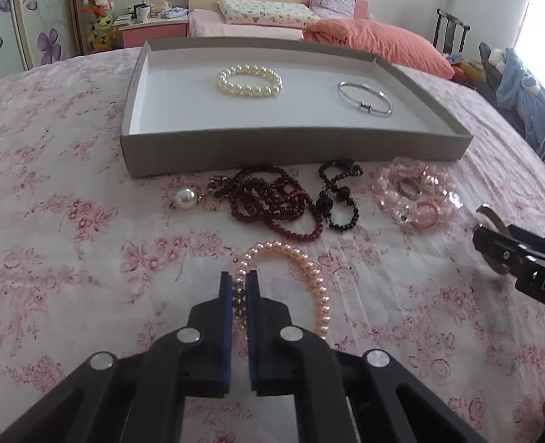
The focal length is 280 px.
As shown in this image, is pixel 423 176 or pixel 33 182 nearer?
pixel 33 182

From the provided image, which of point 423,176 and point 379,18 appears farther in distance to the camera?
point 379,18

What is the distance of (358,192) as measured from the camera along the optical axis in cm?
19.4

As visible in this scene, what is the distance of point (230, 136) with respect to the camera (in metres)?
0.161

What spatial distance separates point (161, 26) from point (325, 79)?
1.694 metres

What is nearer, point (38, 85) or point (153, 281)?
point (153, 281)

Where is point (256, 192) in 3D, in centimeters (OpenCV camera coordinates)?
(-1.0, -1.8, 17.4)

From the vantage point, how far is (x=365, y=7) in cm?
178.0

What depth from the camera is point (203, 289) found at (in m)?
0.132

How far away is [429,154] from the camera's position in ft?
0.757

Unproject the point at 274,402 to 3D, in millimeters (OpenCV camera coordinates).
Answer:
(3, 79, 105)

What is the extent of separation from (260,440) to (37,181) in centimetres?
21.4

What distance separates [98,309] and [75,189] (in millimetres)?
89

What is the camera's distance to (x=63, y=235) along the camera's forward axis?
13.1cm

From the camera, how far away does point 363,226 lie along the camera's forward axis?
0.573ft

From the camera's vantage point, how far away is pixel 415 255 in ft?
0.549

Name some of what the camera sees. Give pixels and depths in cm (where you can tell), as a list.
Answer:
- floral bedspread (11, 256): 11.2 cm
- grey tray (285, 144): 17.8 cm
- black bead bracelet (339, 197)
- white pearl bracelet (249, 82)
- thin silver bangle (365, 98)
- pink pearl bracelet (303, 270)

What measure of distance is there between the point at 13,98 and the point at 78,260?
299 mm
